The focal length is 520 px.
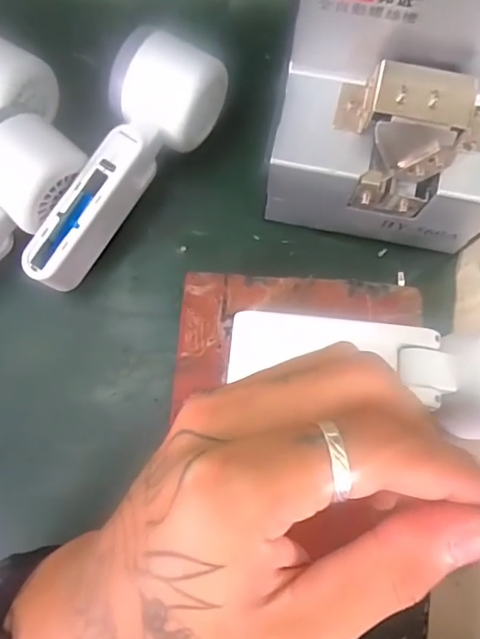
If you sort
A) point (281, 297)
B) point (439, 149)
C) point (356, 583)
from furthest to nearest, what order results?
point (281, 297) > point (439, 149) > point (356, 583)

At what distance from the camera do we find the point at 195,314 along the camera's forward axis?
0.282m

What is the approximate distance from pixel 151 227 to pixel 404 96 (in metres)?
0.170

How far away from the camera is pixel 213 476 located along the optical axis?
0.430 feet

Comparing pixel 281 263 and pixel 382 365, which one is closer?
pixel 382 365

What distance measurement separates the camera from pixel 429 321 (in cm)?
31.5

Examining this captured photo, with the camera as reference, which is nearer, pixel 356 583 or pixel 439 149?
pixel 356 583

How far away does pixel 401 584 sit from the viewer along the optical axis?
13.9 centimetres

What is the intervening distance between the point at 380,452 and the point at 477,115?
0.197 meters

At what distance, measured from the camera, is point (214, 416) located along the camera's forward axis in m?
0.151

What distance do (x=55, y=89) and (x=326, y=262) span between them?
0.208 meters

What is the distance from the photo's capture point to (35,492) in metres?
0.336

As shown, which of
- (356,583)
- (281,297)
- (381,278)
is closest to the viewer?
(356,583)

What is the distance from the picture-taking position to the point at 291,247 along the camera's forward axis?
33.0cm

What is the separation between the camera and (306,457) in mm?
134

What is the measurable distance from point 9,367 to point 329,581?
0.270m

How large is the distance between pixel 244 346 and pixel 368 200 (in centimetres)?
10.1

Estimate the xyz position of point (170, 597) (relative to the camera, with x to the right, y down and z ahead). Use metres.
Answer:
(-0.019, 0.074, 0.137)

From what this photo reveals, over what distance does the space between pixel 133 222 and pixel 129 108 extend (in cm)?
6.9

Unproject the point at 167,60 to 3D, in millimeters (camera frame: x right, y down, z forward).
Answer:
(-41, -145, 289)

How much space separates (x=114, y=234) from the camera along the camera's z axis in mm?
328

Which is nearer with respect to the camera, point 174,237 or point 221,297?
point 221,297

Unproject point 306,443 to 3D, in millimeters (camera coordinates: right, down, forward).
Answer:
(17, 33, 136)
